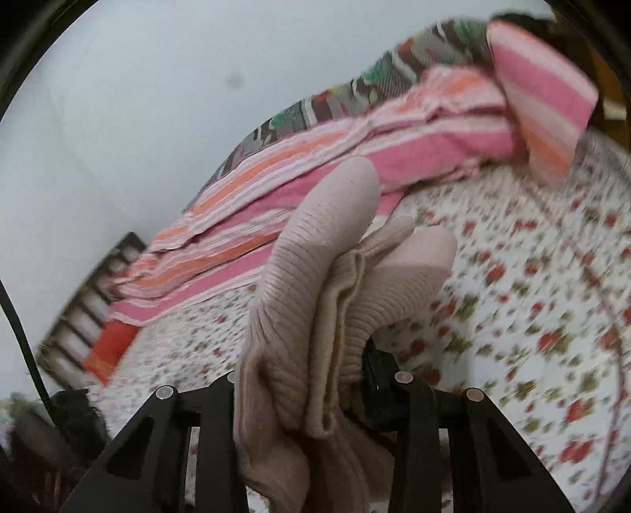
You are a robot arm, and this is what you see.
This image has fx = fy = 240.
Camera-to-spot at <126, 259> range? Measure in cm. A rough figure will do.
Answer:
108 cm
How far is the spot at <228, 268> from me, looking through this camera? Measure in cm. A rough figure will do.
Answer:
64 cm
Where along the depth axis is the spot at <213, 339>, counting from the camera? Measure in cm. A rough figure will do.
Answer:
44 cm
How far into the scene is the spot at <245, 169>, counting from the camera? Measure in cm. A rough figure will do.
Answer:
54 cm
What's the depth of the spot at <153, 147> in this frame? Measure in cm. A rough figure will do.
Answer:
78 cm
Camera distance of the spot at <321, 135>? Measure in cm. A rough figure will do.
Answer:
48 cm
